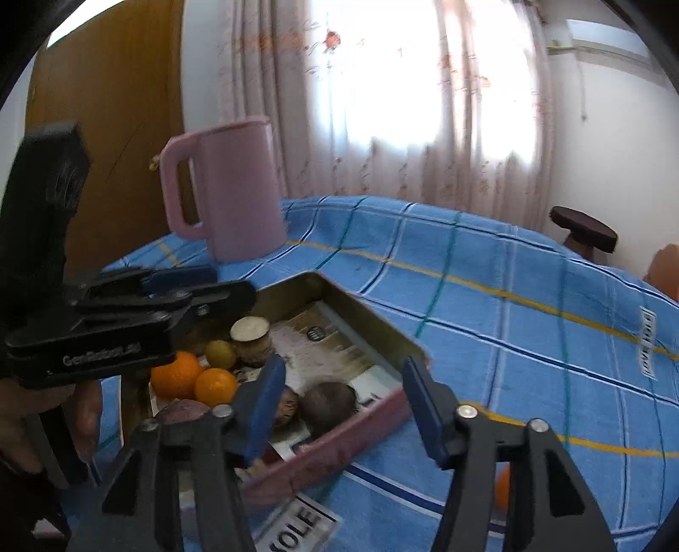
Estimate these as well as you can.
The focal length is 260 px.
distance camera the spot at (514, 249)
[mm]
about 267 millimeters
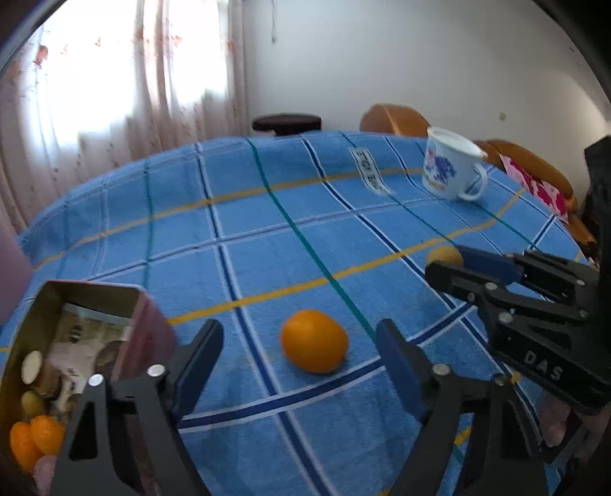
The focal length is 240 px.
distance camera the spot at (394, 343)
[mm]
about 86 millimeters
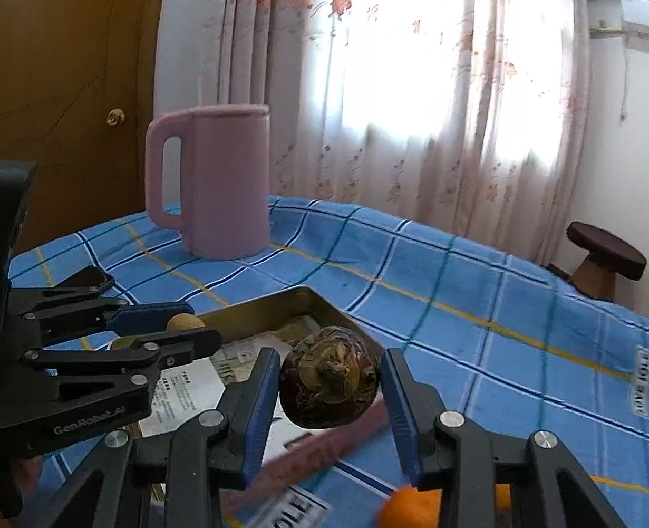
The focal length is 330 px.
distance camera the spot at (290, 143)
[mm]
about 1026 millimeters
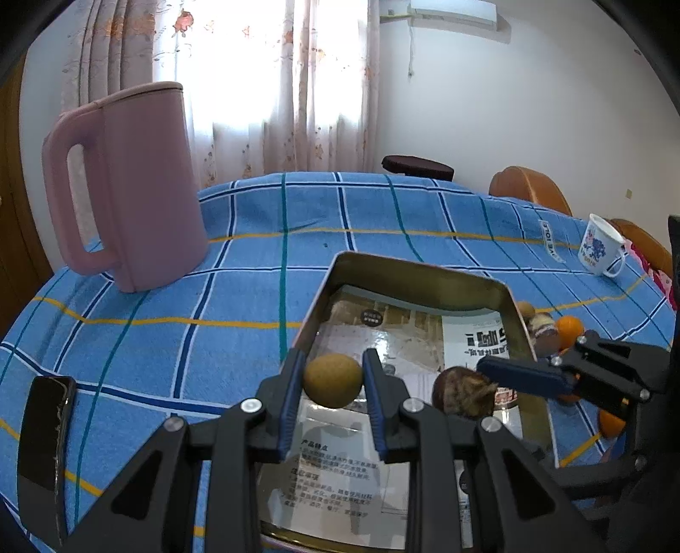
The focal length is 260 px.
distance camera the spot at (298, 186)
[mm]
about 339 millimeters
